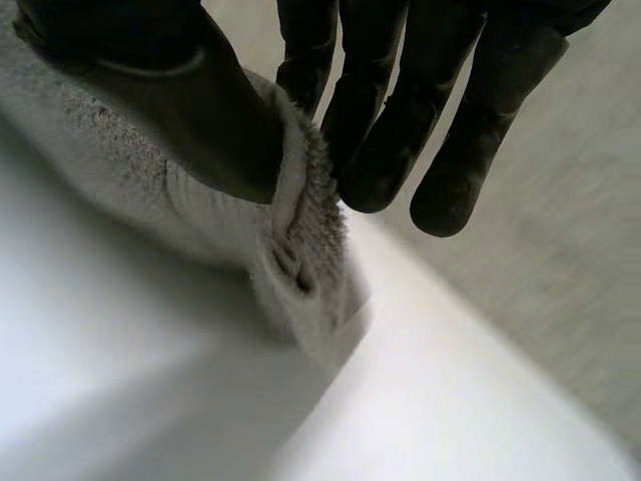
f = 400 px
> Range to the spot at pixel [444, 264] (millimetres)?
669 millimetres
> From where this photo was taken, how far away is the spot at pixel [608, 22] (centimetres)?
52.9 centimetres
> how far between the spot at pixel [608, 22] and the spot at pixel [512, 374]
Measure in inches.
19.4 inches
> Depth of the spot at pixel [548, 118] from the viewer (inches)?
22.6 inches
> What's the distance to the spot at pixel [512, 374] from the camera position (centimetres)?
52.5 centimetres
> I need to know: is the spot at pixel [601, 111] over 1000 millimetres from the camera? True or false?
false
